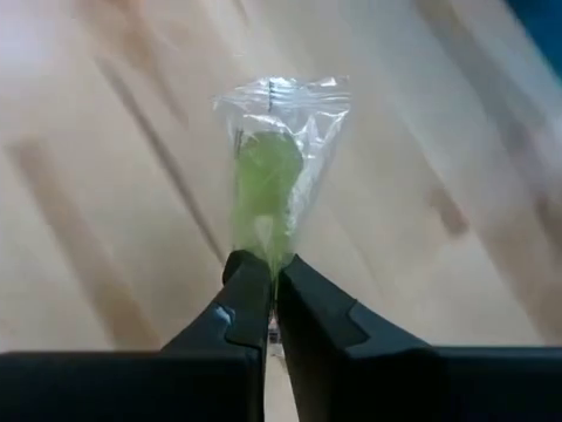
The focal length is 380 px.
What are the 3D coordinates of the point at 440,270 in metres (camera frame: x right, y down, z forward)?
(0.058, 0.022, 0.147)

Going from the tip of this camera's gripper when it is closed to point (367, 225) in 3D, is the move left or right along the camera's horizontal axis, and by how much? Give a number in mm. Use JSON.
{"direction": "right", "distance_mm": 32}

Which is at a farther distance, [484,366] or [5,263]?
[5,263]

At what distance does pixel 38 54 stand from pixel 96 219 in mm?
64

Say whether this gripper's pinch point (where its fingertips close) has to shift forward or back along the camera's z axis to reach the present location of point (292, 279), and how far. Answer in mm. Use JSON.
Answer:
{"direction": "back", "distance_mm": 20}

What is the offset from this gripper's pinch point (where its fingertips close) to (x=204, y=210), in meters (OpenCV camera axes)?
(-0.027, -0.018, 0.023)

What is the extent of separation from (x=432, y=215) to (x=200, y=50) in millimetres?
106

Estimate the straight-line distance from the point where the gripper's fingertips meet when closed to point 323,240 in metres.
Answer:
0.035

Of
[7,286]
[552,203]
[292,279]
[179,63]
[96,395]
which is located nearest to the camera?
[96,395]

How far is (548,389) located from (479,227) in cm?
12.4

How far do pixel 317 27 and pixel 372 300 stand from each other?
0.346ft

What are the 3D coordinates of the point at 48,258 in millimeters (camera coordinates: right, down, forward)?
(-78, 16, 121)

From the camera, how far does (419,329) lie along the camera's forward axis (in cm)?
14.2

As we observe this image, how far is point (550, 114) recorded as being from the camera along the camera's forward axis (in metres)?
0.165

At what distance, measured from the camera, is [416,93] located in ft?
0.508

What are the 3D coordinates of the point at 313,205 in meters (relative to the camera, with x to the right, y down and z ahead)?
(0.011, -0.002, 0.137)

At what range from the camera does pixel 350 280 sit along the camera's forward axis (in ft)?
0.459

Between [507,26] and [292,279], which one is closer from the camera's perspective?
[292,279]

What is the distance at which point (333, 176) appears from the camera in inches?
5.67

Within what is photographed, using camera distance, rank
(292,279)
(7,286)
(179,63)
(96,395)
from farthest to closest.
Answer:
(179,63) → (7,286) → (292,279) → (96,395)

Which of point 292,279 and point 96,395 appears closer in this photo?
point 96,395

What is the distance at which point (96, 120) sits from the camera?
0.425 feet

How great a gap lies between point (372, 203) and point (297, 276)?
0.211ft

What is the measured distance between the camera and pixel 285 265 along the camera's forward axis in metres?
0.099

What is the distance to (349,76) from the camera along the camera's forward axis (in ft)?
0.493

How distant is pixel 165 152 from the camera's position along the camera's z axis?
0.436 feet
